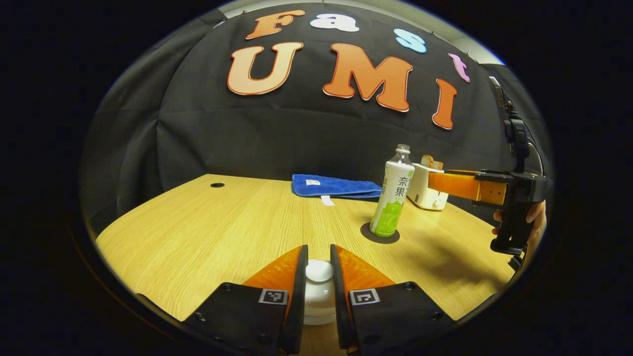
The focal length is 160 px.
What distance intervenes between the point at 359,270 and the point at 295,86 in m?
0.649

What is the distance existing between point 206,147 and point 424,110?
0.956 m

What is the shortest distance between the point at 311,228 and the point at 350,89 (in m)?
0.572

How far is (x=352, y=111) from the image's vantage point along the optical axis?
21.48 inches

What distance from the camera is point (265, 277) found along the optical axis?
8.6cm

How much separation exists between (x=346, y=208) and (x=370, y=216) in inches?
3.08

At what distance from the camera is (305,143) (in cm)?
60.0

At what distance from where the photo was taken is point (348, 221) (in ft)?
1.255

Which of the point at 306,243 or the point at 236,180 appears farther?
the point at 236,180

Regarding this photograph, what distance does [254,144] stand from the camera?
59.1cm

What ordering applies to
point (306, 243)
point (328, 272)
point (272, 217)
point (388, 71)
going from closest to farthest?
1. point (328, 272)
2. point (306, 243)
3. point (272, 217)
4. point (388, 71)

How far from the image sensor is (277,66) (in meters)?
0.460

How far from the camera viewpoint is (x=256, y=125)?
560 mm

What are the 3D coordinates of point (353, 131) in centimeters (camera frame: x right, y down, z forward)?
(14.4, -21.9, 57.8)

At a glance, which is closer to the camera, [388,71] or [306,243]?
[306,243]

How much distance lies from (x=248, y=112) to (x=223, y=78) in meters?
0.233

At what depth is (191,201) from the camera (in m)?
0.353

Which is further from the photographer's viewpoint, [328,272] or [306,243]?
[306,243]

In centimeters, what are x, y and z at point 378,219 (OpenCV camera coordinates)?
(13.3, 9.4, 31.4)

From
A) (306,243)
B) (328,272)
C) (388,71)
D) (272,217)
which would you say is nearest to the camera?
(328,272)

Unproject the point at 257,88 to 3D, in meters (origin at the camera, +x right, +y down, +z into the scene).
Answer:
(-0.230, -0.413, 0.493)

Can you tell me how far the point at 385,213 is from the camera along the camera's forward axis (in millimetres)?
298

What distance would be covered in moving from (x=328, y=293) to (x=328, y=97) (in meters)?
0.637
